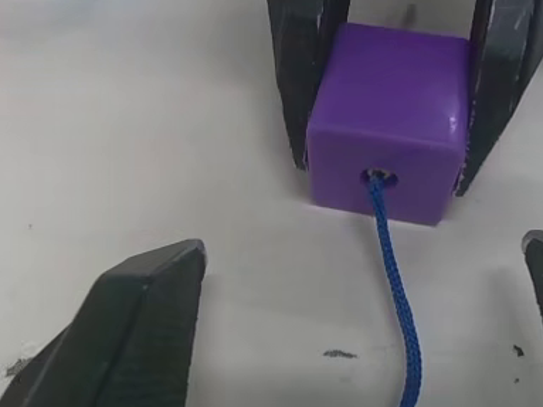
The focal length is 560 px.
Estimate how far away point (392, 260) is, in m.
0.113
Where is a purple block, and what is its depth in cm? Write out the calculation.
Location: (390, 111)
Opposite edges: (312, 113), (465, 134)
Size in pixels = sqrt((465 - 312)^2 + (134 - 113)^2) = 154 px
Physical size ≈ 2.8 cm
Depth = focal length * physical size / size in pixels = 560 * 2.8 / 154 = 10.2 cm
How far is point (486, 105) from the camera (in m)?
0.105
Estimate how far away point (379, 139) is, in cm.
10.2
